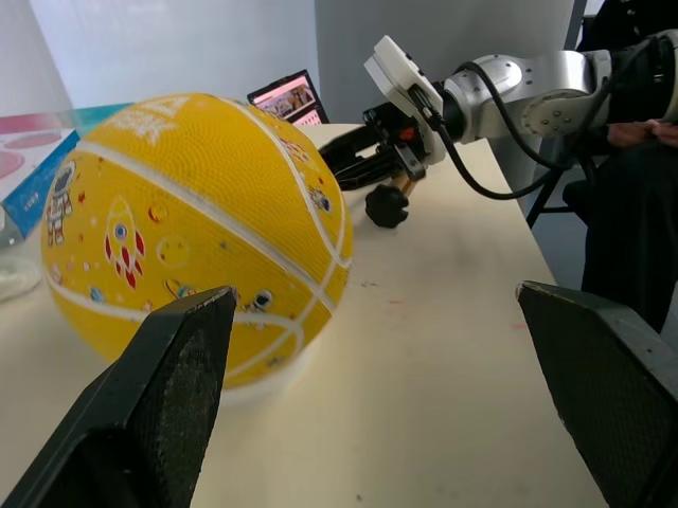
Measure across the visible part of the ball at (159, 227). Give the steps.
Physical size ≈ 14.9 cm
Edge pixels: (46, 201), (348, 272)
Apparent size = √((348 − 46)² + (272 − 201)²) = 310 px
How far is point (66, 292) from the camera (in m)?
0.19
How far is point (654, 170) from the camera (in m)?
0.81
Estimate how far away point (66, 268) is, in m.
0.19
